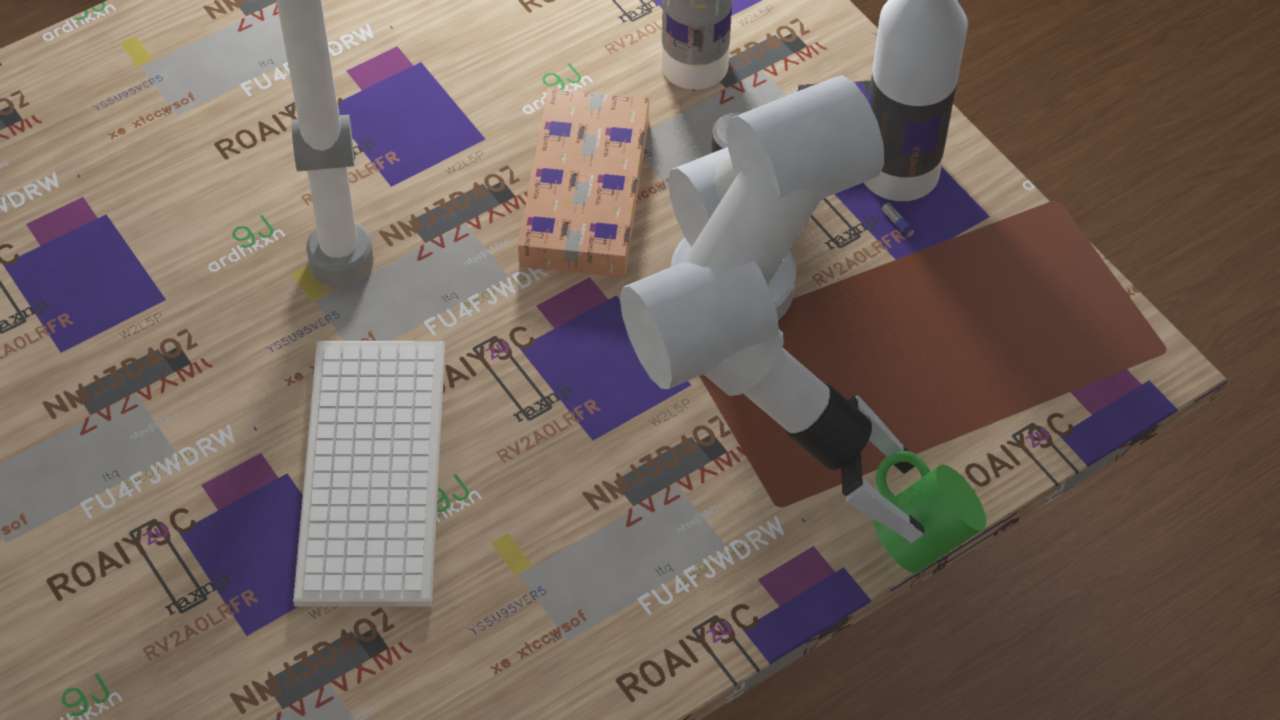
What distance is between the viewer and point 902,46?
2.280 meters

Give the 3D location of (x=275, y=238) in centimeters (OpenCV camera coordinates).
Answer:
(-38.6, -12.9, 242.8)

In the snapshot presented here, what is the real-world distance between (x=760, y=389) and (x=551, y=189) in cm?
46.9

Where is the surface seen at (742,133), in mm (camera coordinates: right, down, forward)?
(91, -202, 2046)

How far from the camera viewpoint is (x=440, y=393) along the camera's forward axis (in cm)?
230.2

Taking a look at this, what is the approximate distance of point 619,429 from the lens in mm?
2296

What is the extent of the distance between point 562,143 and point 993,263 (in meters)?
0.476

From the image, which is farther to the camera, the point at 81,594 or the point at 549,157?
the point at 549,157

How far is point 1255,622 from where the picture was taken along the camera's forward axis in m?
3.118

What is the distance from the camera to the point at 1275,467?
10.699 feet

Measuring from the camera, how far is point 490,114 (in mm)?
2530

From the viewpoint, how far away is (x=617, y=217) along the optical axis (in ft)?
7.882

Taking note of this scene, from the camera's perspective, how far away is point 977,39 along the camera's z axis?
12.215ft

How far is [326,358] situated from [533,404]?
21.5 centimetres

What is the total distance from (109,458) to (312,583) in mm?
262

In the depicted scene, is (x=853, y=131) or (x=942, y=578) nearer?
(x=853, y=131)

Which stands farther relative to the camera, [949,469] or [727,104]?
[727,104]
